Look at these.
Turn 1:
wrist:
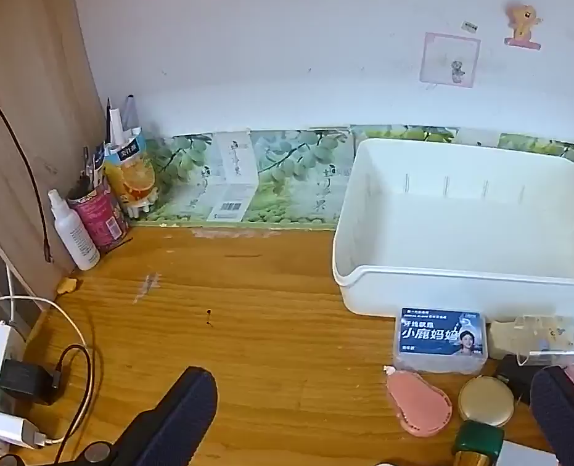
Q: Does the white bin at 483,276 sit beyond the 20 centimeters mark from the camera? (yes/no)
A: yes
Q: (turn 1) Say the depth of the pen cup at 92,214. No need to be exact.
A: about 52 centimeters
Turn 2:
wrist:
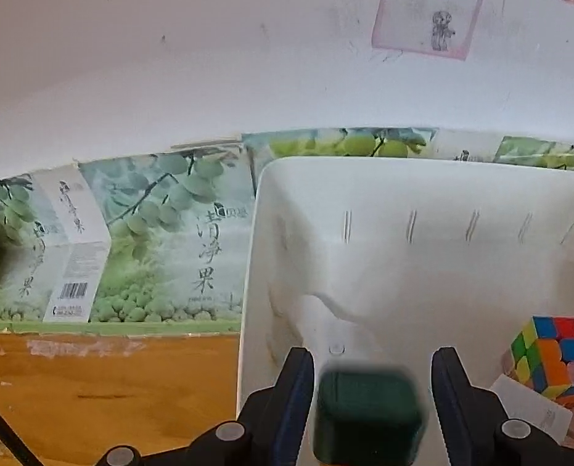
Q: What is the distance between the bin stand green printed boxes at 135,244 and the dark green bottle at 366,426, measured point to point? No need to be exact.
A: about 32 centimeters
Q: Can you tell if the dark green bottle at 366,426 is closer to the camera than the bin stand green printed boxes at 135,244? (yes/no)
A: yes
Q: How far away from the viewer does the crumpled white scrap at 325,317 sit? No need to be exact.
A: about 27 centimeters
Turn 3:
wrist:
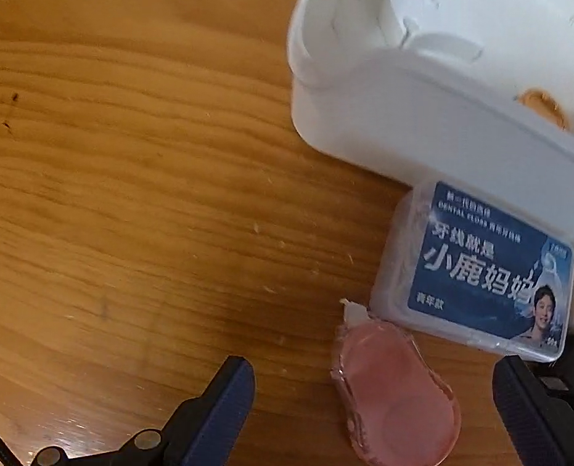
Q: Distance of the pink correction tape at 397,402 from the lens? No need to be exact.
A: about 13 centimeters
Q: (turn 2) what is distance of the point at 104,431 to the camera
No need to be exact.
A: about 23 centimeters
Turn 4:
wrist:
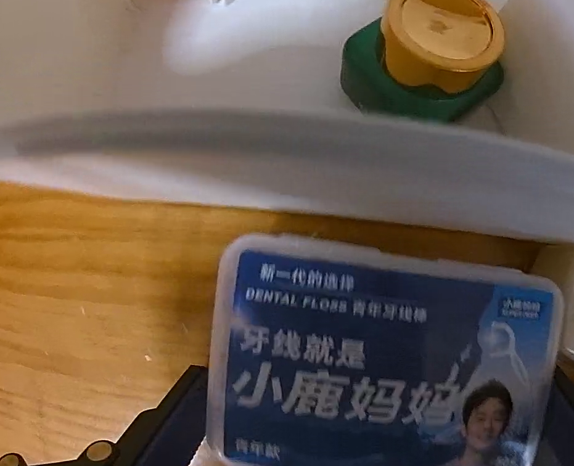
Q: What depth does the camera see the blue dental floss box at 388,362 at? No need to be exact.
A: about 8 centimeters
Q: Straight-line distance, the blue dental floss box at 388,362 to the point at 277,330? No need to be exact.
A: about 3 centimeters
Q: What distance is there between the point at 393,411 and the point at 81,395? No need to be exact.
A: about 10 centimeters
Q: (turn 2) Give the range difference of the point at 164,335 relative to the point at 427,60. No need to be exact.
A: about 5 centimeters
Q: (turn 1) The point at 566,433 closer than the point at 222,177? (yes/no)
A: yes
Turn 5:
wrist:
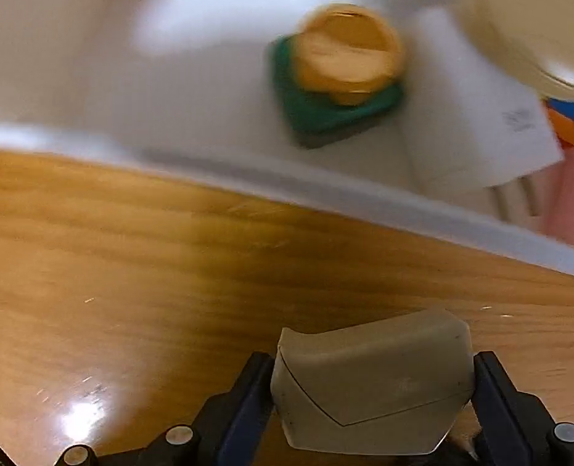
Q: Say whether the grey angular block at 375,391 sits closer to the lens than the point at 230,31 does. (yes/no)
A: yes
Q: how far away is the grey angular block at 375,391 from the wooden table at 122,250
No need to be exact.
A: about 11 centimeters
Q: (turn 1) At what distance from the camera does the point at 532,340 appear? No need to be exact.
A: about 28 centimeters
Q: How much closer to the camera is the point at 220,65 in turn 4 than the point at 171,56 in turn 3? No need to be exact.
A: 7 centimeters
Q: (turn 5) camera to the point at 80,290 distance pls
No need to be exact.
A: about 14 centimeters
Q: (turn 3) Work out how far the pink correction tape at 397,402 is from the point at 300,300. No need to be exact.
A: about 6 centimeters
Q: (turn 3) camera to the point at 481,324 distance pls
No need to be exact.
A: about 13 centimeters
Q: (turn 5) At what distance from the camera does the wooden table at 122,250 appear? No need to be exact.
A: about 15 centimeters
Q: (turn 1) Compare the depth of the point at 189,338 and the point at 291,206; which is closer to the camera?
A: the point at 189,338
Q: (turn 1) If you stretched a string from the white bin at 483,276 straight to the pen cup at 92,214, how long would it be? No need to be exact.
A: about 53 centimeters
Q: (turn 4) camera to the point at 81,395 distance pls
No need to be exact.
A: about 10 centimeters
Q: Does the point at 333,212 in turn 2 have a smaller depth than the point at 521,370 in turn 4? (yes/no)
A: no
